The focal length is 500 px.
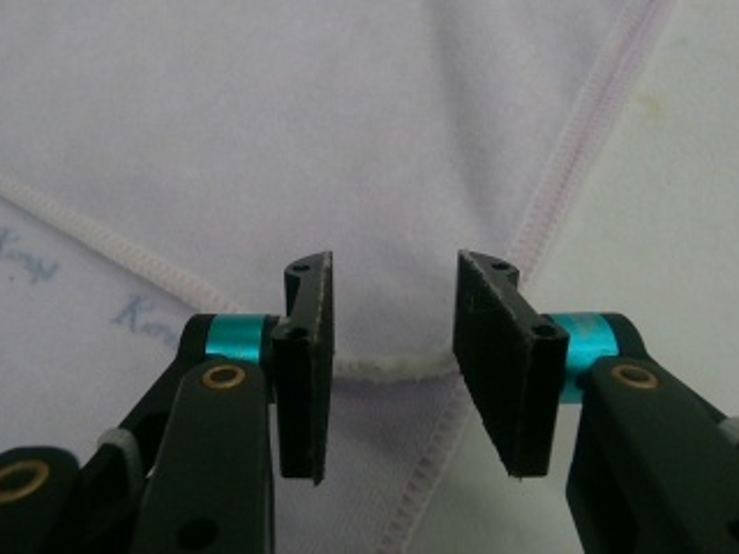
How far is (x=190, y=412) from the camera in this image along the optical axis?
0.061m

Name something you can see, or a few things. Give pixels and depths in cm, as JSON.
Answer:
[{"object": "towel", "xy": [202, 128], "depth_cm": 16.1}]

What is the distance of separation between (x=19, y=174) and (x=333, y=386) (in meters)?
0.126

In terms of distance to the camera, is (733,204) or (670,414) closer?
(670,414)

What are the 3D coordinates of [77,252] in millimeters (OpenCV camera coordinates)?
(-84, -7, 139)

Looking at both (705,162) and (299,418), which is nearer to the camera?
(299,418)

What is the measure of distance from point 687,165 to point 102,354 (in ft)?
0.547

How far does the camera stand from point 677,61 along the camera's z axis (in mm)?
166

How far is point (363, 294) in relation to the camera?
12.9 cm

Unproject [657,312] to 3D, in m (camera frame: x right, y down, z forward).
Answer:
(0.069, 0.009, 0.124)

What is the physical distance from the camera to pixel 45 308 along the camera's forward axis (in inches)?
5.15

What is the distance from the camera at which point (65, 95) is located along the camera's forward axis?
17.2 cm

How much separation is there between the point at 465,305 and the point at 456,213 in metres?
0.050

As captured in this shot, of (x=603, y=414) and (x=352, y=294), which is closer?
(x=603, y=414)

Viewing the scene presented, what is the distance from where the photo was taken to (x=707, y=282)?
0.418 feet

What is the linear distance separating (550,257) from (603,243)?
1.5cm

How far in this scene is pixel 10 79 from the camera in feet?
0.586

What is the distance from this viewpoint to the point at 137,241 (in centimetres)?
14.1
